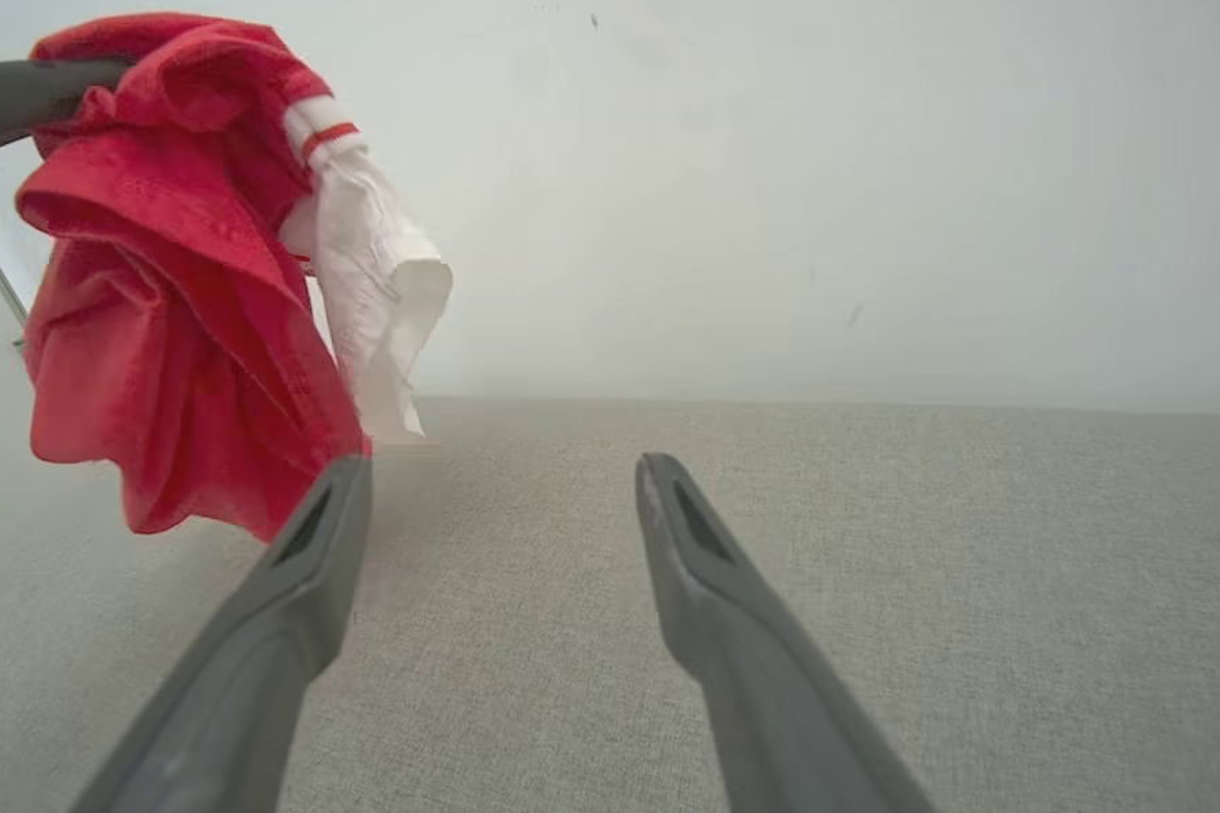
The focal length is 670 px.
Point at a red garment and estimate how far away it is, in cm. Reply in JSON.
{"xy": [180, 366], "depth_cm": 23.6}
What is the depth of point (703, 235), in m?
0.538
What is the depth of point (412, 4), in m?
0.539
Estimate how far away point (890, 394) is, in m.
0.544
